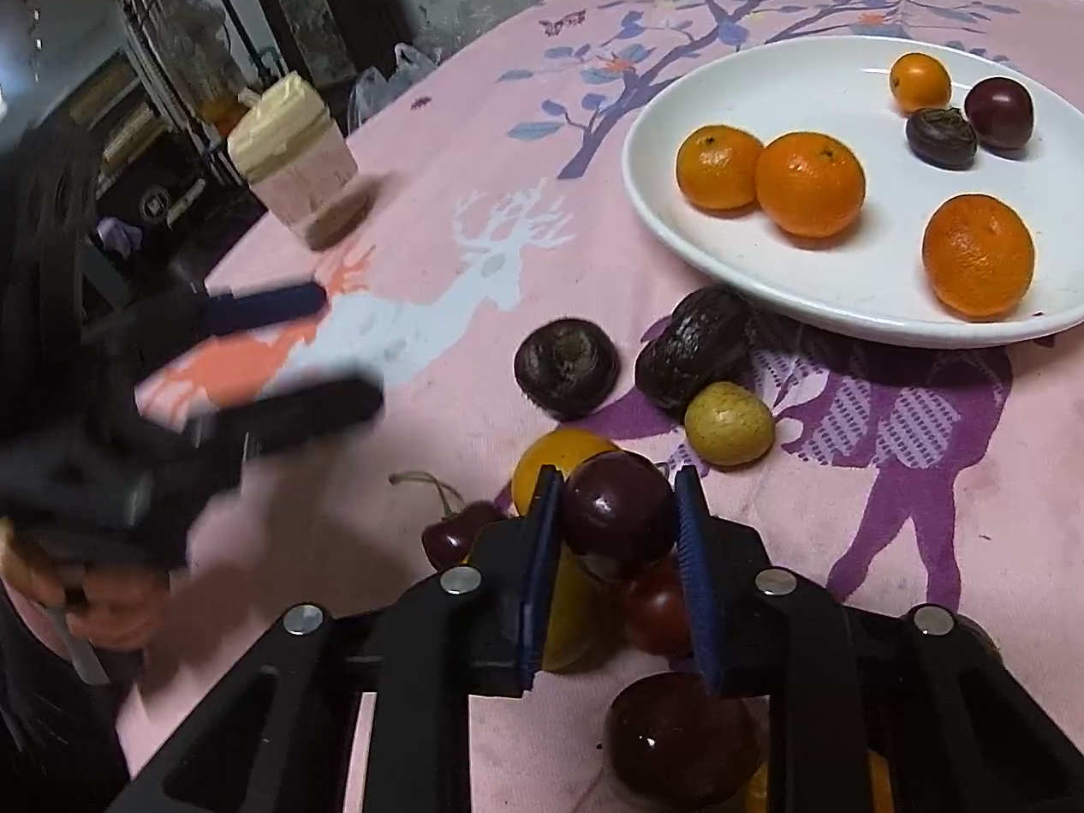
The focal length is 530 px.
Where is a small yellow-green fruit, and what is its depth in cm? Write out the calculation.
Position in the image: (730, 423)
Endpoints: (697, 395), (760, 458)
Apparent span = sqrt((760 - 697)^2 + (458 - 395)^2) = 89 px
Real span ≈ 2.7 cm
Distance from the camera = focal length * real span / apparent span = 530 * 2.7 / 89 = 16.1 cm
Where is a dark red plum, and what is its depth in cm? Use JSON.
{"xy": [998, 104], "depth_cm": 19.4}
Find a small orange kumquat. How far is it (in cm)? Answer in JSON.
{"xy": [919, 80], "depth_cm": 22.7}
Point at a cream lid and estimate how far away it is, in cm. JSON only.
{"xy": [296, 156], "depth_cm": 29.3}
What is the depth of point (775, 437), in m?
0.165
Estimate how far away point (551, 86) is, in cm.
40.6
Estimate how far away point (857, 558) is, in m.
0.132
